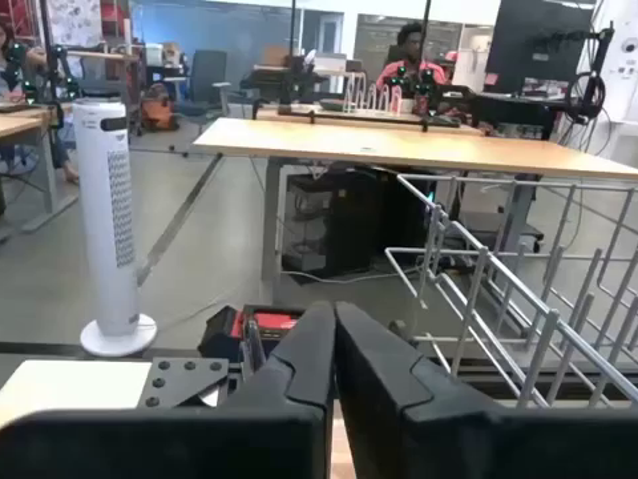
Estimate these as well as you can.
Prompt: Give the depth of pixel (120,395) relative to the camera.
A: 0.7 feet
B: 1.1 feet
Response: B

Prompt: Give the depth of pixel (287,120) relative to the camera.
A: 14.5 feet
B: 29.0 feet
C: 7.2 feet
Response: C

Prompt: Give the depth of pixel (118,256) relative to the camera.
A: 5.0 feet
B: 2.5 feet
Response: A

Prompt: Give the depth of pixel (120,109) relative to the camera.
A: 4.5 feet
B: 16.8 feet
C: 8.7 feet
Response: A

